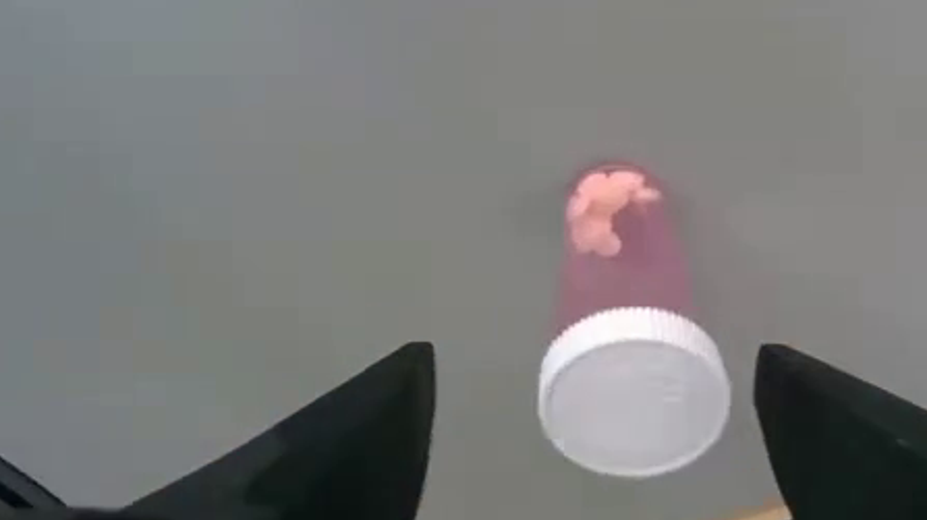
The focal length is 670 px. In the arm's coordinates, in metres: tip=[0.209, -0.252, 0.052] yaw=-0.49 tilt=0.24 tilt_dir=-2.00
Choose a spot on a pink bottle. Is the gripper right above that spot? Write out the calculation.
Pink bottle: at (635, 382)
Going straight down, the gripper lands at: (598, 371)
Gap right in the image ≈ 0.002 m
Gap up in the image ≈ 0.015 m
Image right, in the arm's axes = (cos(yaw), sin(yaw)) = (cos(-0.49), sin(-0.49)) = (0.882, -0.471)
Image up, in the arm's axes = (-sin(yaw), cos(yaw)) = (0.471, 0.882)
Move = gap right × image right + gap up × image up = 0.002 × (0.882, -0.471) + 0.015 × (0.471, 0.882) = (0.009, 0.012) m
Target = tip + move = (0.209, -0.252) + (0.009, 0.012) = (0.218, -0.240) m
Distance to move = √(0.009² + 0.012²) = 0.015 m
Lined up (within 0.02 m)? 0.015 < 0.02, so yes
